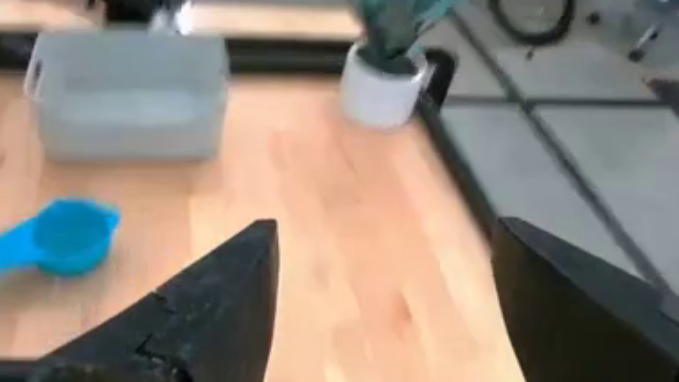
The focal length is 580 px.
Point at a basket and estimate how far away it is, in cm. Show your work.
Pixel: (126, 94)
Edge pixels: (126, 26), (126, 158)
Size in pixels = 158 − 26 = 132 px
True size ≈ 14.4 cm
Distance = focal length × true size ÷ size in pixels = 580 × 14.4 ÷ 132 = 63.3 cm
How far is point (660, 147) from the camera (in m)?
2.42
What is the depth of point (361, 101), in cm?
71.0
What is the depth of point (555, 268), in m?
0.08
